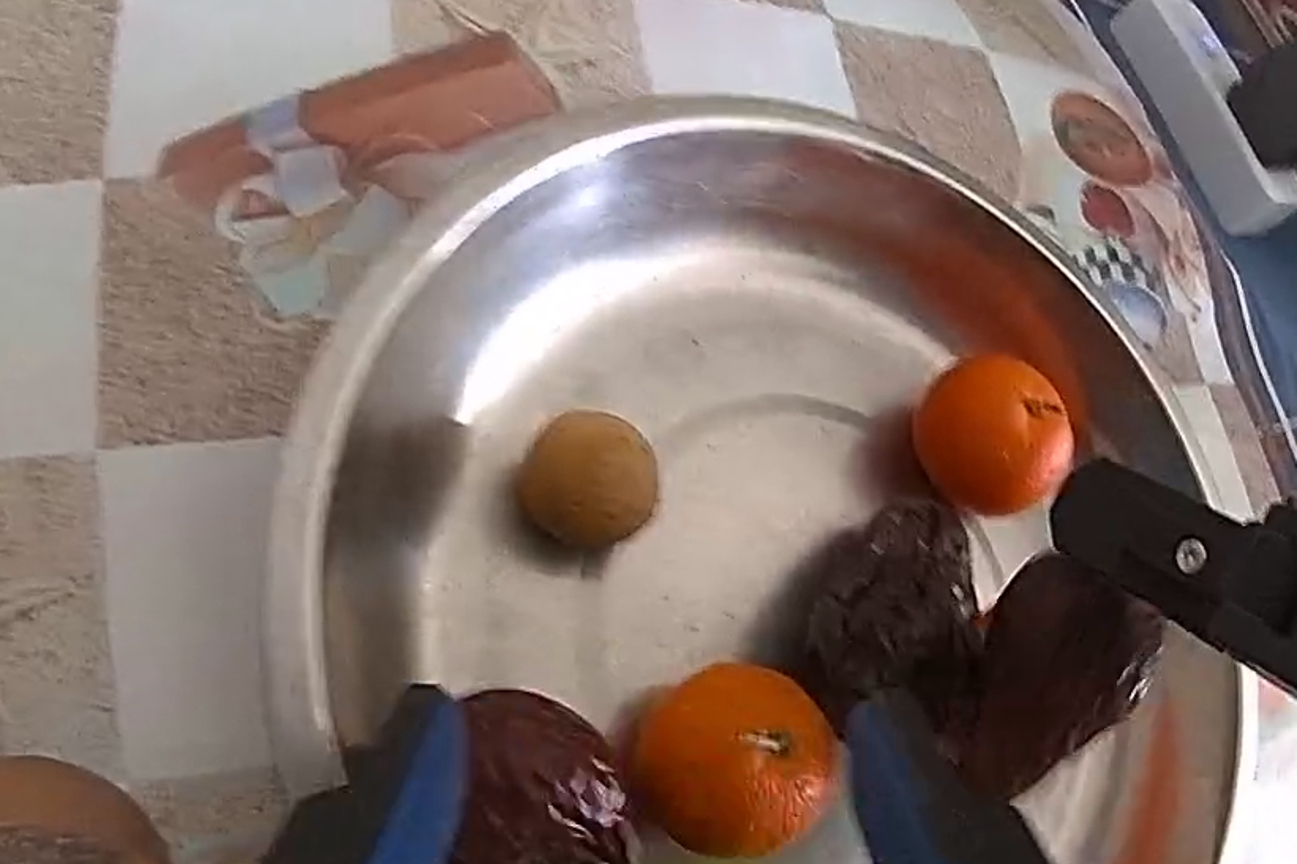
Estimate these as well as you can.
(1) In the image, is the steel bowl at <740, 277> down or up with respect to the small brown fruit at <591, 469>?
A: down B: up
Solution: B
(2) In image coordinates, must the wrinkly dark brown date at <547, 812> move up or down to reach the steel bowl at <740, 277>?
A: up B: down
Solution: A
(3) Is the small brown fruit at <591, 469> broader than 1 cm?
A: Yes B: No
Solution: A
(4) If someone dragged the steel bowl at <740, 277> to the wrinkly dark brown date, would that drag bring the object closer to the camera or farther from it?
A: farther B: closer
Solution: B
